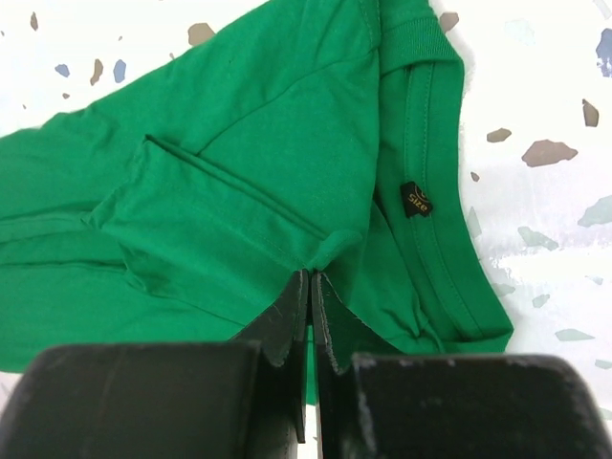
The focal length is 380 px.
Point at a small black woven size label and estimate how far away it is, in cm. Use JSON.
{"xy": [414, 199], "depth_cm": 18.8}
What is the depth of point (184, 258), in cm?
23.9
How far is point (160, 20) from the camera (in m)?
0.234
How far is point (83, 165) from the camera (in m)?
0.263
